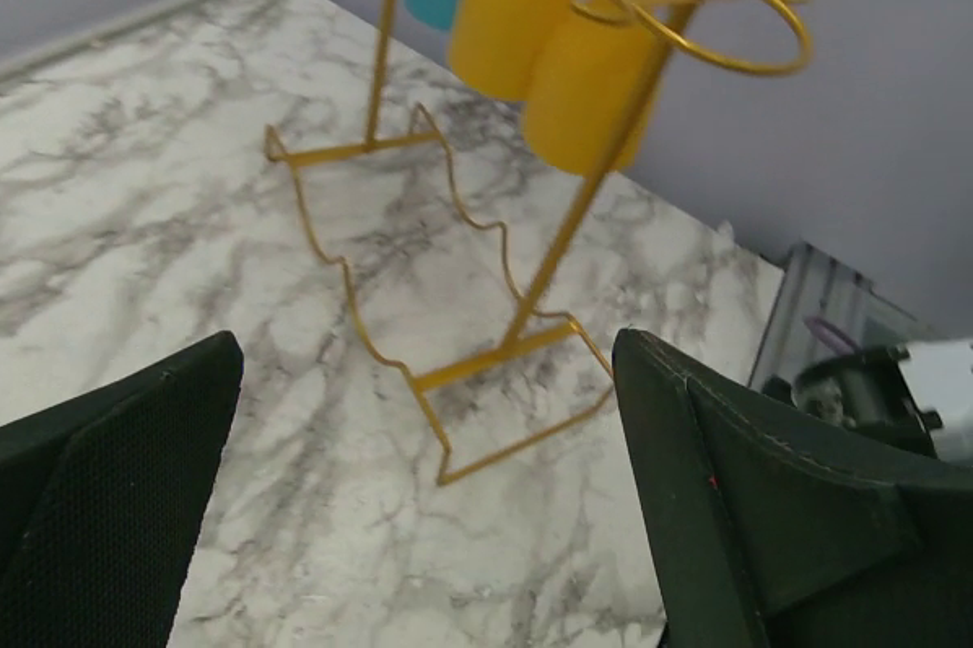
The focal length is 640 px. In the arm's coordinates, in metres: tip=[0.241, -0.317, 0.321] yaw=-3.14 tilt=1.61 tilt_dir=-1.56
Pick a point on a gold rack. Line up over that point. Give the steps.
Gold rack: pixel (635, 4)
Where the gripper would land: (322, 639)
Error right in the image ≈ 0.069 m
Error up in the image ≈ 0.144 m
Image right, in the arm's axes = (cos(yaw), sin(yaw)) = (cos(-3.14), sin(-3.14)) = (-1.000, -0.002)
Image up, in the arm's axes = (-sin(yaw), cos(yaw)) = (0.002, -1.000)
Move = error right × image right + error up × image up = 0.069 × (-1.000, -0.002) + 0.144 × (0.002, -1.000) = (-0.069, -0.144) m
New position = tip + move = (0.241, -0.317) + (-0.069, -0.144) = (0.172, -0.461) m
Length of the move = √((-0.069)² + (-0.144)²) = 0.160 m
Lined up before moving (within 0.02 m)? 0.160 ≥ 0.02, so no
